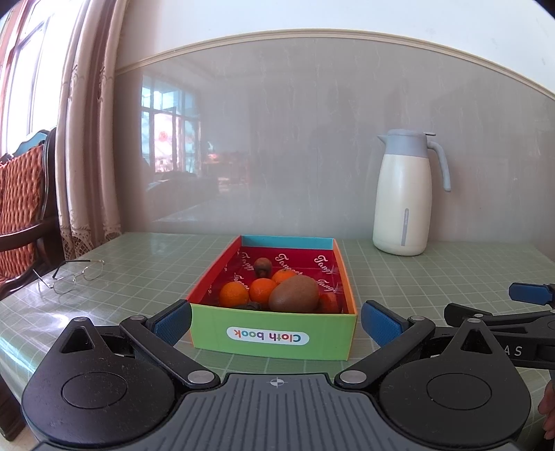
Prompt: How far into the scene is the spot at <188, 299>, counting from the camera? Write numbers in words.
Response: two hundred forty-one millimetres

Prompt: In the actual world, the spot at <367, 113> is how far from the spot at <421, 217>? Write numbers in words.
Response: two hundred eighty-one millimetres

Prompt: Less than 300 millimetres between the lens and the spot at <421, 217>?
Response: no

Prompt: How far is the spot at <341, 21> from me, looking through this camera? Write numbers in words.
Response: four hundred eighty-four millimetres

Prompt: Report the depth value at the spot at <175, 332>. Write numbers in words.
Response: one hundred nine millimetres

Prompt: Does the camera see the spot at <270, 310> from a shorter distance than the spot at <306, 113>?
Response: yes

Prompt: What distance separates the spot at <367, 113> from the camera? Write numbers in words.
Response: five hundred fifty millimetres

